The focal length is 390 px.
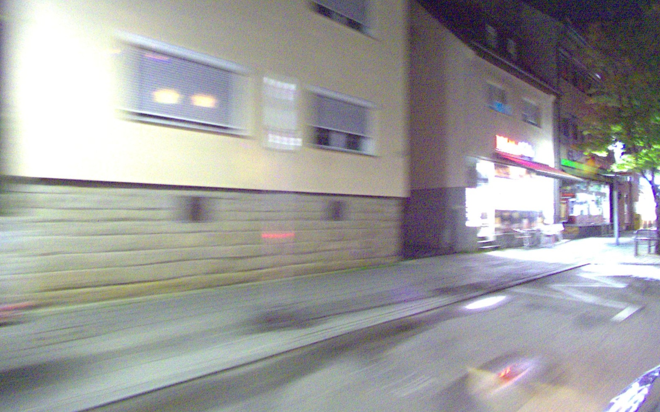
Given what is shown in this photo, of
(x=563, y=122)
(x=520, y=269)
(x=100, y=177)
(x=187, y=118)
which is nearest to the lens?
(x=100, y=177)

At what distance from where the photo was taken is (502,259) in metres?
11.3

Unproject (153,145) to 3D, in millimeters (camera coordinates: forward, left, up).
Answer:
(6329, 2919, 956)

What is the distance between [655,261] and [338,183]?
941 centimetres

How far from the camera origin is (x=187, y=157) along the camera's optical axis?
6.73 m

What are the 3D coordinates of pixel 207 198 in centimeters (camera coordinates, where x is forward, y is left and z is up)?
(708, 225, 12)

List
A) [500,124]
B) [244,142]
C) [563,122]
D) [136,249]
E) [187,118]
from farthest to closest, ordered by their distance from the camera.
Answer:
1. [563,122]
2. [500,124]
3. [244,142]
4. [187,118]
5. [136,249]

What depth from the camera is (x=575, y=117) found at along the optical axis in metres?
22.2

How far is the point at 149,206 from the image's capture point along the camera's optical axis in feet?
20.7

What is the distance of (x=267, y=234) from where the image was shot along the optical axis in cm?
788

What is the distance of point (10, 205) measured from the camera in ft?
18.3

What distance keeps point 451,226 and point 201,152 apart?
9806mm

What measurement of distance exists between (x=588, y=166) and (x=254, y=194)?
21823mm

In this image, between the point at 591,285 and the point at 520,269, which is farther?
the point at 520,269

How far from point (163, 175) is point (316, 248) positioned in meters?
3.70

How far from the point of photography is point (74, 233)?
5595mm

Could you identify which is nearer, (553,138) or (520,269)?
(520,269)

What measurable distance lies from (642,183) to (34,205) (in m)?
40.2

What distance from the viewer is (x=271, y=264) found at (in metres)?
7.97

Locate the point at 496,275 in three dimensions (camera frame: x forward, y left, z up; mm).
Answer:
(8618, -3545, -1446)

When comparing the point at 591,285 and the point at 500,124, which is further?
the point at 500,124

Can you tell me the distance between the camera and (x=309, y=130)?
864 centimetres

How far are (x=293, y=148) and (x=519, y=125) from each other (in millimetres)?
11923
